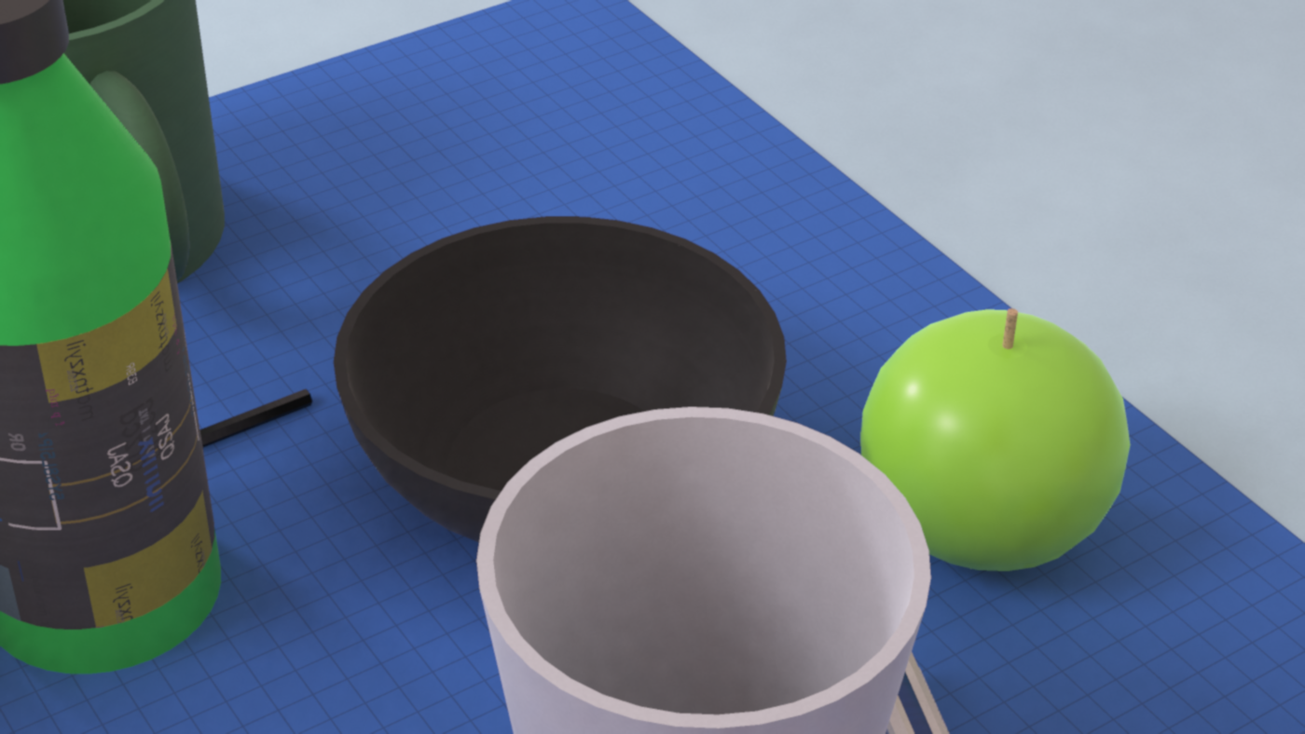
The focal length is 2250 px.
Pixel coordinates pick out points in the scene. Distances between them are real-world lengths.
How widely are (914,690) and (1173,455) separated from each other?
0.127 m

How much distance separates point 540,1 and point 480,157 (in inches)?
3.69

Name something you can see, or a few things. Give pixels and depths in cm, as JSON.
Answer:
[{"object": "bowl", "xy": [541, 350], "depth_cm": 59.8}]

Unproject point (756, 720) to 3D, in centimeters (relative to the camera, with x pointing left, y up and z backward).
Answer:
(-1.8, -6.0, -38.4)

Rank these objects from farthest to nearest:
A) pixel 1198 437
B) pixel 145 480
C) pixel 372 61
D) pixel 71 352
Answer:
pixel 372 61 > pixel 1198 437 > pixel 145 480 > pixel 71 352

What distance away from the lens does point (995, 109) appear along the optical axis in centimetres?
71.3

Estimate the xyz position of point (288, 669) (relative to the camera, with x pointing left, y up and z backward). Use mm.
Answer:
(85, -71, -525)

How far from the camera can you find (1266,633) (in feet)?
1.765

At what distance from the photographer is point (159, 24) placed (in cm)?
58.9

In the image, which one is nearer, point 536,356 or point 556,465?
point 556,465

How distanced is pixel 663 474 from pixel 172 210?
186 millimetres

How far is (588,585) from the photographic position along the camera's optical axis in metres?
0.456

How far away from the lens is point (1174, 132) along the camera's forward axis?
70.4cm

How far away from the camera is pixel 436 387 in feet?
1.916

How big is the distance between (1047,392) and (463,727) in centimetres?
15.4

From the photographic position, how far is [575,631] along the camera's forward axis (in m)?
0.459

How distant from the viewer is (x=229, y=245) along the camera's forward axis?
0.651 meters

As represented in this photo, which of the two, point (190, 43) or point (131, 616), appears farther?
point (190, 43)
